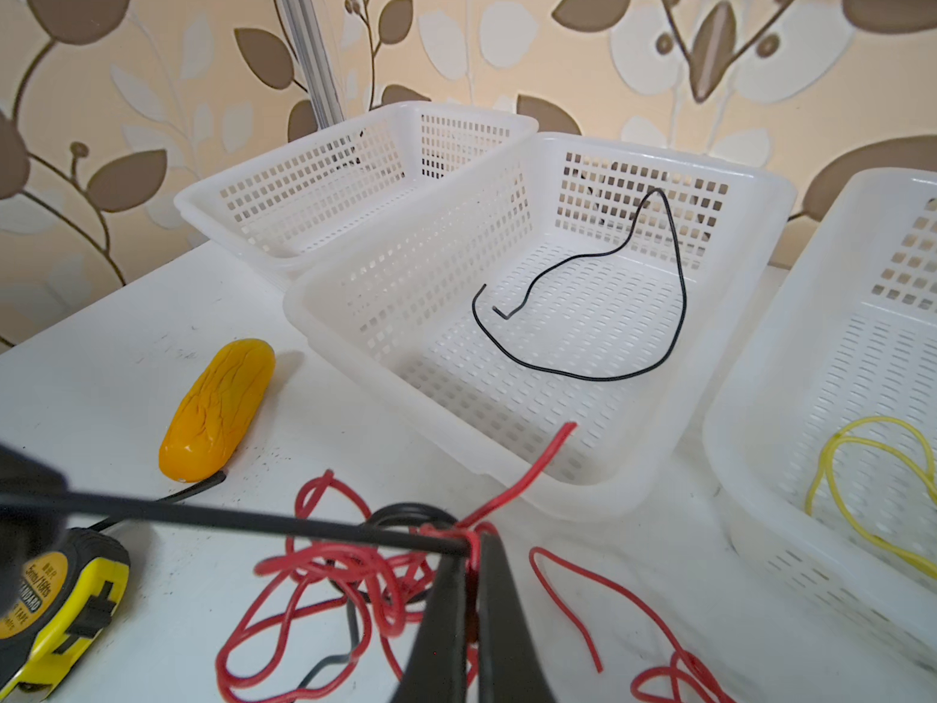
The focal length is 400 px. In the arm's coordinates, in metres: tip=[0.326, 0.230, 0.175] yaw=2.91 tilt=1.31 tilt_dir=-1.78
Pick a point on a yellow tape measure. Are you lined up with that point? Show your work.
Yellow tape measure: at (47, 601)
Spot straight below the gripper: (491, 700)
Offset right in the image ≈ -0.246 m
Offset up in the image ≈ 0.041 m
Image right, in the arm's axes = (cos(yaw), sin(yaw)) = (cos(2.91), sin(2.91)) = (-0.973, 0.230)
Image up, in the arm's axes = (-sin(yaw), cos(yaw)) = (-0.230, -0.973)
Move = offset right × image right + offset up × image up = -0.246 × (-0.973, 0.230) + 0.041 × (-0.230, -0.973) = (0.230, -0.096) m
Target = tip + move = (0.326, 0.230) + (0.230, -0.096) = (0.556, 0.134) m
Distance to move = √(0.230² + (-0.096)²) = 0.249 m
Lined up (within 0.02 m)? 0.249 ≥ 0.02, so no
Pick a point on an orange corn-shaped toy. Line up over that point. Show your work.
Orange corn-shaped toy: at (221, 407)
Spot straight below the gripper: (491, 700)
Offset right in the image ≈ -0.199 m
Offset up in the image ≈ 0.161 m
Image right, in the arm's axes = (cos(yaw), sin(yaw)) = (cos(2.91), sin(2.91)) = (-0.973, 0.230)
Image up, in the arm's axes = (-sin(yaw), cos(yaw)) = (-0.230, -0.973)
Move = offset right × image right + offset up × image up = -0.199 × (-0.973, 0.230) + 0.161 × (-0.230, -0.973) = (0.157, -0.202) m
Target = tip + move = (0.326, 0.230) + (0.157, -0.202) = (0.483, 0.028) m
Distance to move = √(0.157² + (-0.202)²) = 0.256 m
Lined up before the move (within 0.02 m)? 0.256 ≥ 0.02, so no
